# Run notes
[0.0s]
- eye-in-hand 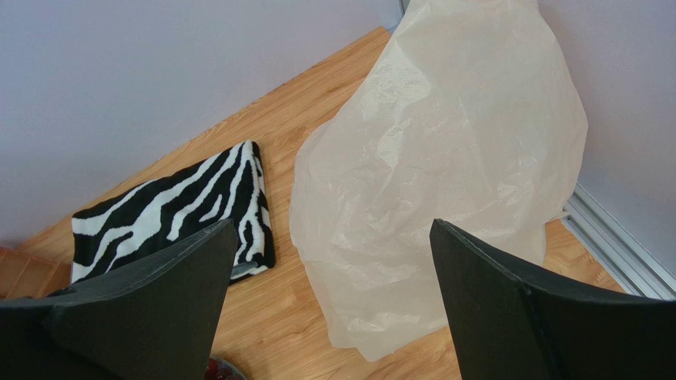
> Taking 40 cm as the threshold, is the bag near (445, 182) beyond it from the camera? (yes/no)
no
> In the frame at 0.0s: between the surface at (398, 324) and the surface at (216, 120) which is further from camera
surface at (216, 120)
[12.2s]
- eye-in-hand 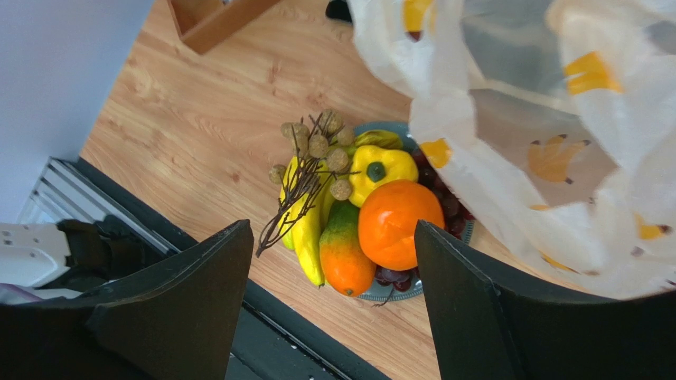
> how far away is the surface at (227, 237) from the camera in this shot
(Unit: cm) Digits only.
12
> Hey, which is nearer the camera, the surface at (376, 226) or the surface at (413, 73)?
surface at (413, 73)
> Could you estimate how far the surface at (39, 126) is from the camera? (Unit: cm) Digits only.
62
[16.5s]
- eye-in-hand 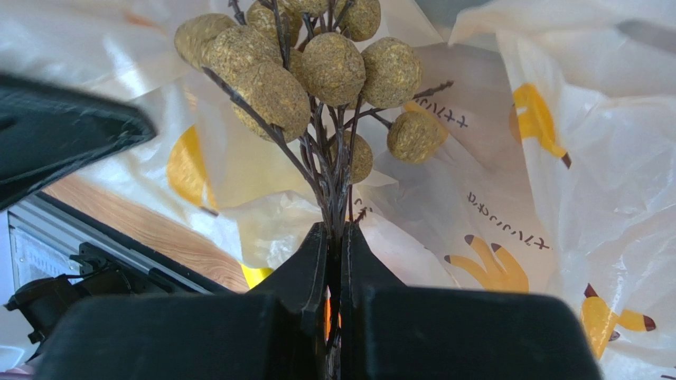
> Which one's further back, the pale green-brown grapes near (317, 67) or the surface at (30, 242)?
surface at (30, 242)
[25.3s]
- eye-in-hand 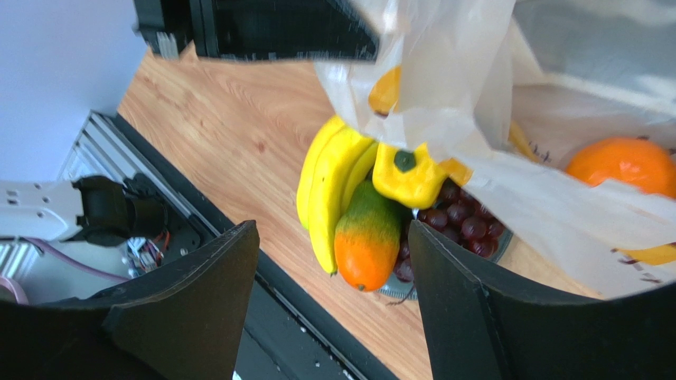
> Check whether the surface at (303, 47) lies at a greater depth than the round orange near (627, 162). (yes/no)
no
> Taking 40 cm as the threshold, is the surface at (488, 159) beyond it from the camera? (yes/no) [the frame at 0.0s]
no
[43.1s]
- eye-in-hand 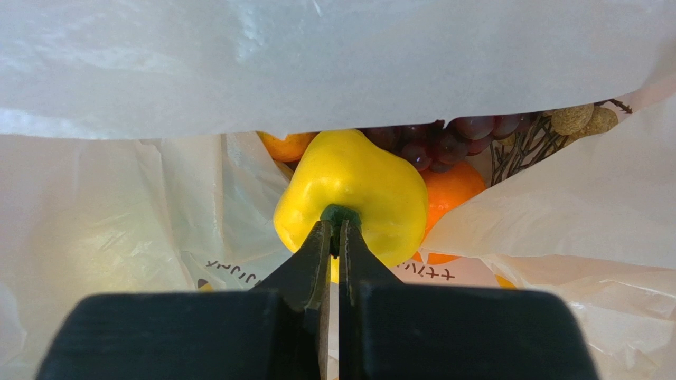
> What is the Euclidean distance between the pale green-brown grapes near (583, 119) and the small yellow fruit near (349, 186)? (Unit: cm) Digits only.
14
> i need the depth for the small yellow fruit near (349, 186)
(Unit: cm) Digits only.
15
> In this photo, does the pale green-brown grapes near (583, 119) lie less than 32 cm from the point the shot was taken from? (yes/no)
yes
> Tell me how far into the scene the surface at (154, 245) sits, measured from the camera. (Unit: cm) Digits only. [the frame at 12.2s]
55
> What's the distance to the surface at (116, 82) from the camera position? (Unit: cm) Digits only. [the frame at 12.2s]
64
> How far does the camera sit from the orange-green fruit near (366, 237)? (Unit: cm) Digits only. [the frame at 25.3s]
31
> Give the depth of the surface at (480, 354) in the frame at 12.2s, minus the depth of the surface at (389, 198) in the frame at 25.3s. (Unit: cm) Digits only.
-26
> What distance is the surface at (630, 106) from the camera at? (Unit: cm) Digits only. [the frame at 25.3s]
30
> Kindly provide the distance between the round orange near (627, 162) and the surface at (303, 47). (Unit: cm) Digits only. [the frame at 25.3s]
28
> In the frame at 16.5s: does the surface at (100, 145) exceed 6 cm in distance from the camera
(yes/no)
yes
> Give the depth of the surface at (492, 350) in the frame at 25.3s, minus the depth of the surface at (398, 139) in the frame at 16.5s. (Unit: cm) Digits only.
-6
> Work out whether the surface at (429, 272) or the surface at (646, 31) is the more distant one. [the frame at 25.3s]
surface at (646, 31)
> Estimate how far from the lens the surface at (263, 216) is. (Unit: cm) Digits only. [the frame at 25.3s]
48
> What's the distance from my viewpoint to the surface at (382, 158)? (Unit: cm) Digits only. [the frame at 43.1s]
16
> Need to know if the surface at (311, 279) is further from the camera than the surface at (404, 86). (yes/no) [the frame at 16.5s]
no
